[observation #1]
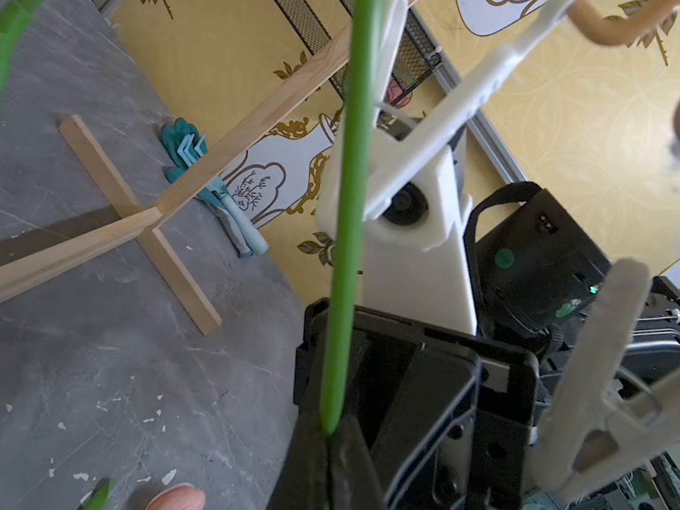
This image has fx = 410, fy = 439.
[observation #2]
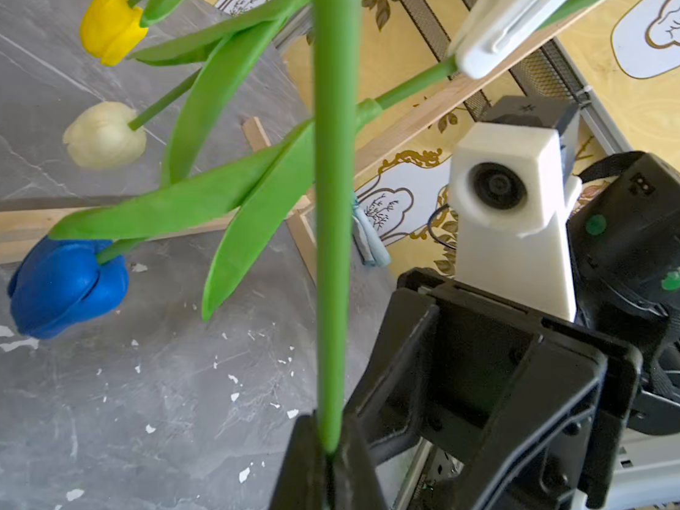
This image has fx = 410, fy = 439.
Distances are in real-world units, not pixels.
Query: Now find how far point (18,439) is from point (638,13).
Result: About 0.86 m, straight-line.
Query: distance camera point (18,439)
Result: About 0.22 m.
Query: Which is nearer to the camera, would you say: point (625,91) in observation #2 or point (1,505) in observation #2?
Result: Point (1,505) in observation #2 is nearer the lens.
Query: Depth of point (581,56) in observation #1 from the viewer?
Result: I'd estimate 0.63 m.
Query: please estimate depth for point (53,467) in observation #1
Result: The depth is 0.28 m.
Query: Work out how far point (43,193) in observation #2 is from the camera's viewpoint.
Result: I'd say 0.28 m.
